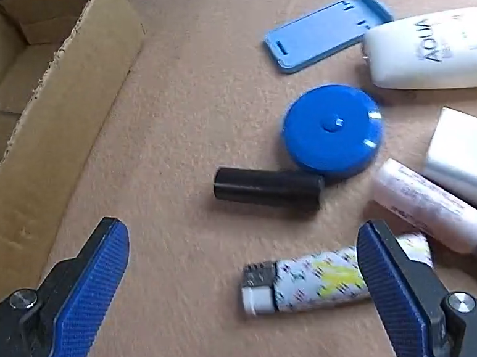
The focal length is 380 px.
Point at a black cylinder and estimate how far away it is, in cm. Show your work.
Position in the image: (268, 188)
Opposite edges: (214, 180), (321, 192)
Apparent span = √((321 - 214)² + (192 - 180)²) = 108 px
True span ≈ 5.1 cm
Depth = focal length × true span / apparent span = 380 × 5.1 / 108 = 17.9 cm
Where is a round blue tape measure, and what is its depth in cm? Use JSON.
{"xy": [332, 136], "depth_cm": 17.7}
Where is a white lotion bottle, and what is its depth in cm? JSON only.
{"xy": [474, 53], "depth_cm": 16.5}
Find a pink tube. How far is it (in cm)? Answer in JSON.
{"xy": [431, 210], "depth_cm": 13.9}
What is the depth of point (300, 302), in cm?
14.4
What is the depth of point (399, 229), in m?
0.156
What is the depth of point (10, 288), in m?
0.163
